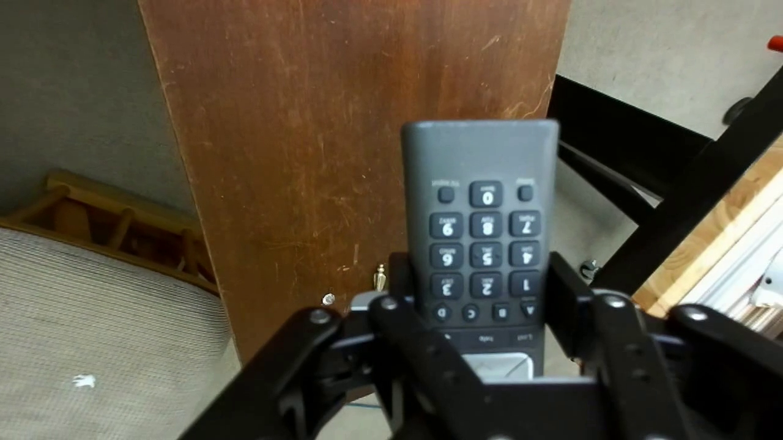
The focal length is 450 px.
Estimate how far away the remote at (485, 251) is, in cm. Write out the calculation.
Actual span ~ 4.5 cm
Endpoints: (408, 251), (547, 251)
Span in pixels = 547 - 408 = 139 px
Depth = focal length * actual span / span in pixels = 450 * 4.5 / 139 = 14.6 cm
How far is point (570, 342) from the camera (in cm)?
13.9
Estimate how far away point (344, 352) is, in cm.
11.4
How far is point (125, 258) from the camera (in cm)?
66.5
